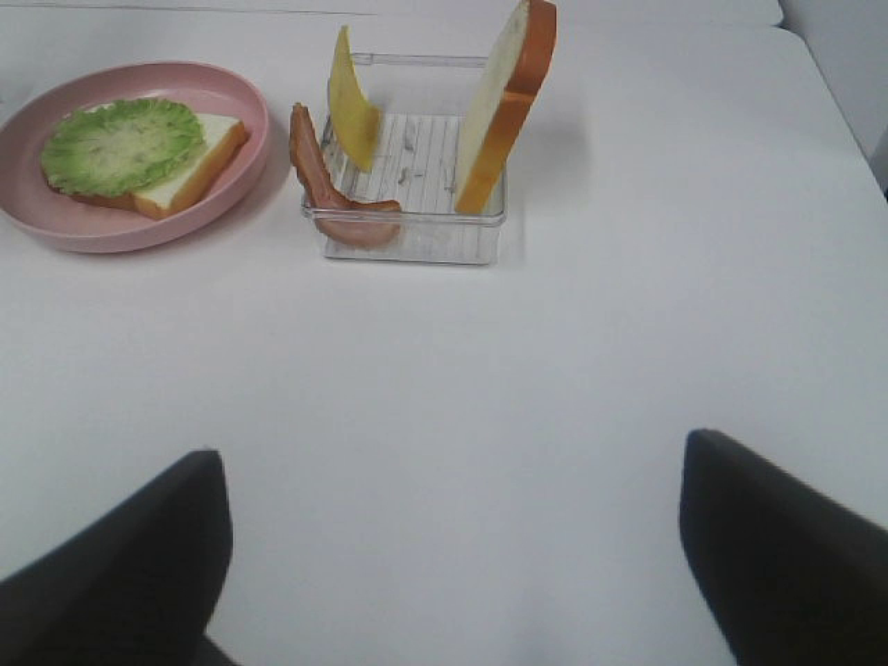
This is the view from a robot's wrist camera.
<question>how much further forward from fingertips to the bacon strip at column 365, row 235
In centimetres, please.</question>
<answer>35.1 cm forward.</answer>
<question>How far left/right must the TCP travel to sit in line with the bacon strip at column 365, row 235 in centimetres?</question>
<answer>4.5 cm left, more or less.</answer>
